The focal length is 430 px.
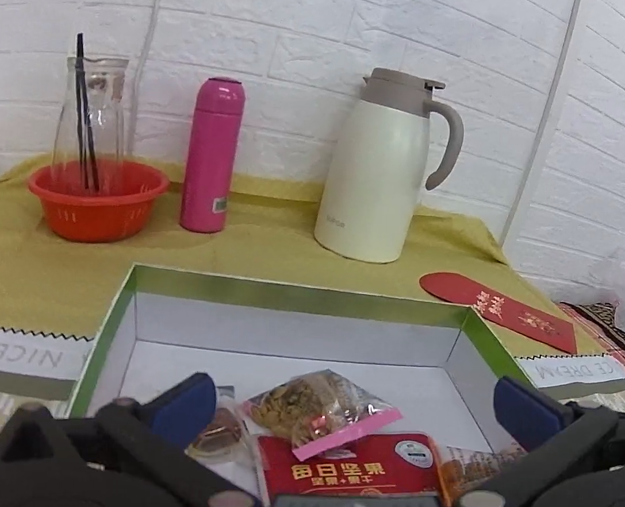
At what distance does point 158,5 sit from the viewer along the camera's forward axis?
1.614 ft

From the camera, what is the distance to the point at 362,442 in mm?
253

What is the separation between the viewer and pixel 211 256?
1.627ft

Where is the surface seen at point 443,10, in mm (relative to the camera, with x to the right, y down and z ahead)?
(191, -380, 564)

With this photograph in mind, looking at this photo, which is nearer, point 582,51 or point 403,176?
point 403,176

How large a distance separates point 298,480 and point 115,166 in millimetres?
408

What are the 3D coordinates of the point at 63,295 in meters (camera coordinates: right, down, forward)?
(-0.232, 0.036, 0.348)

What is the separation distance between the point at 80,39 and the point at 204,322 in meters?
0.328

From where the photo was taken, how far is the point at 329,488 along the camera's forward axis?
211mm

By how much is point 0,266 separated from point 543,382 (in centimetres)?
57.1

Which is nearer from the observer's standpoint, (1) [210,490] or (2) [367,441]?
(1) [210,490]

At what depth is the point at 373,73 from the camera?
529mm

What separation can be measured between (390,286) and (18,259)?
1.434 ft

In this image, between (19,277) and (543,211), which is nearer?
(19,277)

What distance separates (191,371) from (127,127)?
41.0 cm

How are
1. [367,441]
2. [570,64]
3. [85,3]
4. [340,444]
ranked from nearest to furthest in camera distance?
[340,444], [367,441], [85,3], [570,64]

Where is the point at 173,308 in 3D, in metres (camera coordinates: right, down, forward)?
(-0.105, 0.040, 0.309)

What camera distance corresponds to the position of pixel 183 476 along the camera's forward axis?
0.066 m

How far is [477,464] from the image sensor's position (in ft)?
0.720

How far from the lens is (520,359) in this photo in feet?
1.348

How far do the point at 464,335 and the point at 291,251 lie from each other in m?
0.277

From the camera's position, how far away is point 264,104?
58.5cm

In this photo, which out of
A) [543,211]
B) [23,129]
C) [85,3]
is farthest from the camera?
[543,211]
